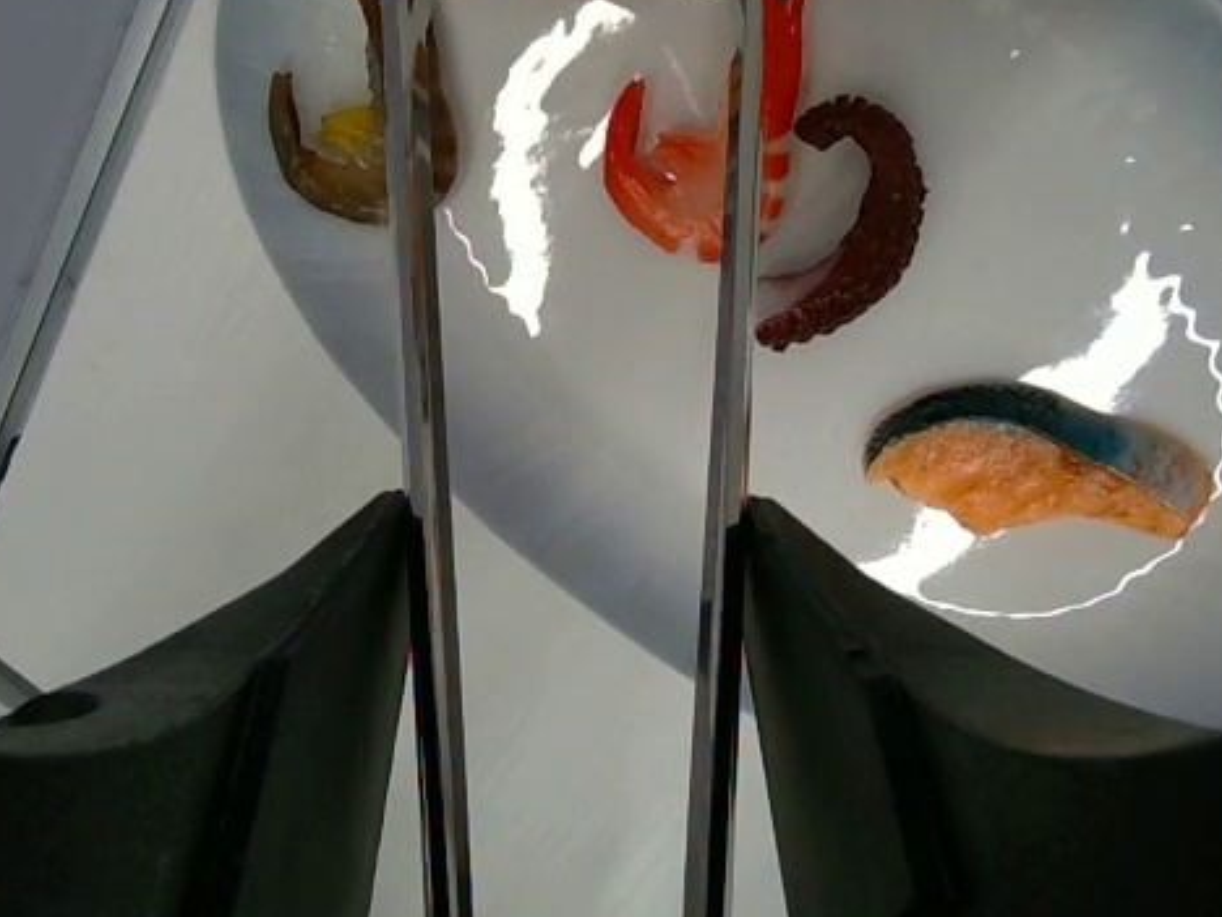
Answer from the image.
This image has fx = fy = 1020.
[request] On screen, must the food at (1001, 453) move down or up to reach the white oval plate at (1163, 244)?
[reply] up
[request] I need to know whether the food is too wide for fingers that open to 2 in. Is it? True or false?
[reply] false
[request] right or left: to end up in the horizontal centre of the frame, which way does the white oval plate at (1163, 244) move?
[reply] left
